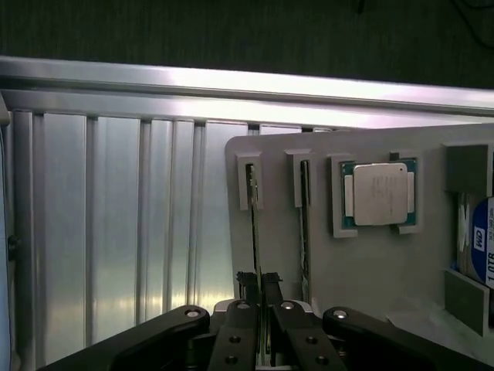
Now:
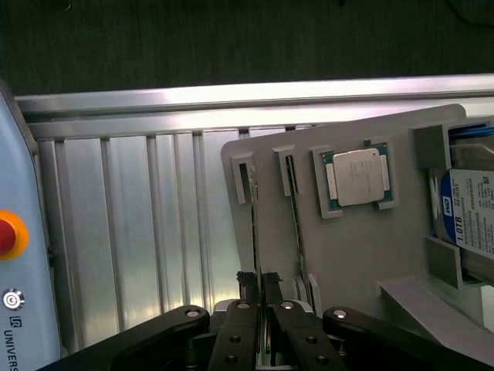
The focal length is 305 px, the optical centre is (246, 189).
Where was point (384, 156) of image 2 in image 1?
[411, 173]
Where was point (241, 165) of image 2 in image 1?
[247, 165]
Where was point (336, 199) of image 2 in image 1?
[352, 217]
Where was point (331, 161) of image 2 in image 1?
[351, 173]
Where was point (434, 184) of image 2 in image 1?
[465, 211]
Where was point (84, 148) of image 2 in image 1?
[67, 124]
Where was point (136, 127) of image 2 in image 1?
[130, 108]
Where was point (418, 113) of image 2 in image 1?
[454, 128]
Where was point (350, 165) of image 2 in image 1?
[373, 179]
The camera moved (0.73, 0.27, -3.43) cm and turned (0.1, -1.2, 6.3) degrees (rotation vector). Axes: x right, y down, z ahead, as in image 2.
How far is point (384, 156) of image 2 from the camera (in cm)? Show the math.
Match in image 1: (411, 173)
Lens distortion: small
With the camera's turn undone = (411, 173) rotated by (-0.1, 1.2, -6.3) degrees = (417, 155)
Disparity in x = 417 - 384 = 33 px
Pixels from centre = 417 - 246 = 171 px
Depth = (focal length * move right - pixels from centre * move ahead) / disparity = (305 * 0.73 - 171 * (-3.43)) / 33 = (222.65 - (-586.53)) / 33 = 809.18 / 33 = 24.5 cm
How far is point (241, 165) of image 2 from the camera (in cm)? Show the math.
Match in image 1: (247, 165)
Lens distortion: small
With the camera's turn undone = (247, 165) rotated by (-0.1, 1.2, -6.3) degrees = (251, 165)
Disparity in x = 251 - 241 = 10 px
Pixels from centre = 251 - 246 = 5 px
Depth = (focal length * move right - pixels from centre * move ahead) / disparity = (305 * 0.73 - 5 * (-3.43)) / 10 = (222.65 - (-17.15)) / 10 = 239.8 / 10 = 24.0 cm
